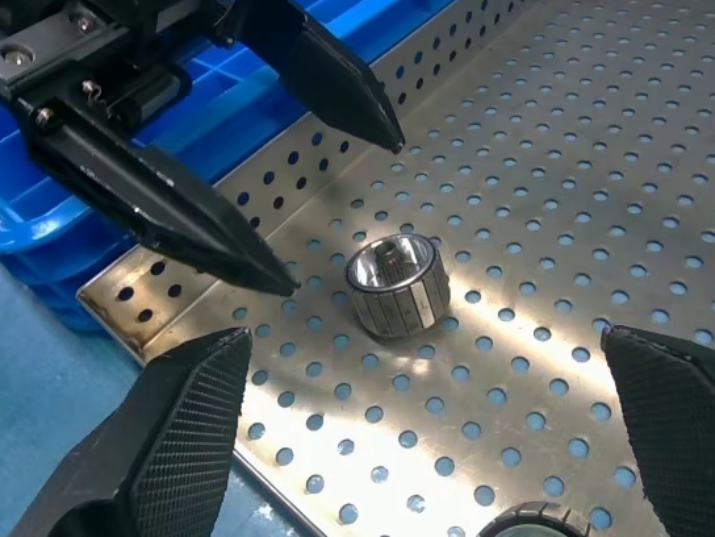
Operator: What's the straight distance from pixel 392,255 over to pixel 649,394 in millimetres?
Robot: about 122 mm
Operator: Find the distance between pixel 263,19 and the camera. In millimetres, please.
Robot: about 191 mm
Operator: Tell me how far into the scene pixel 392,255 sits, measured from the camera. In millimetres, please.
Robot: about 199 mm
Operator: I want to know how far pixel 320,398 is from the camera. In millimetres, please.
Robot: about 200 mm
